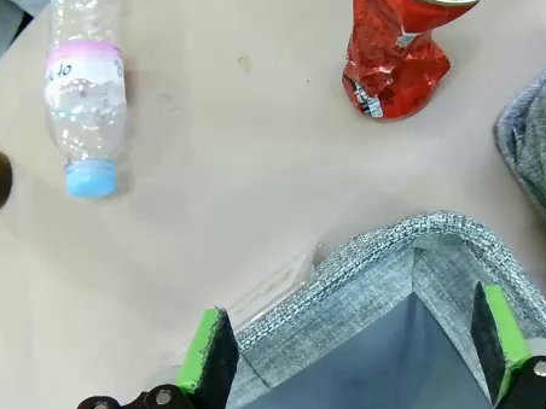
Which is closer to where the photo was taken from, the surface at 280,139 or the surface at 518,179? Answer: The surface at 518,179 is closer.
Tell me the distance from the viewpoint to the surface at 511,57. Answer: The camera is 0.224 meters from the surface at 511,57.
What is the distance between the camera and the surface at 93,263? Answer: I'd say 0.292 meters.
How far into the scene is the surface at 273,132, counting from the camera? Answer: I'd estimate 0.262 meters.
